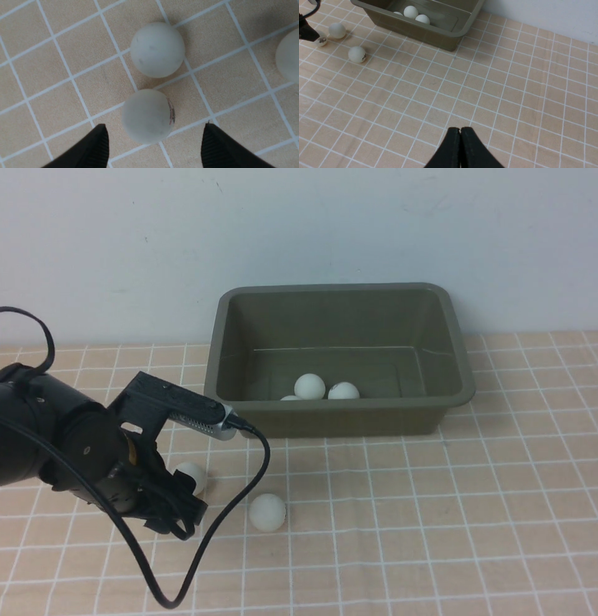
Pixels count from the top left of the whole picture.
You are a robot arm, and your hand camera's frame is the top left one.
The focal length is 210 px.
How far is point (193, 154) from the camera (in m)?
0.170
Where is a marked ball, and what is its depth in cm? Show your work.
Position in the image: (149, 116)
Endpoints: (135, 92), (161, 141)
Apparent span = √((161 - 135)² + (141 - 92)²) = 55 px
Real span ≈ 3.8 cm
Distance from the camera = focal length · real span / apparent span = 210 · 3.8 / 55 = 14.5 cm
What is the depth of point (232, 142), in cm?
9.2
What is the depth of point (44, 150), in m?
0.187
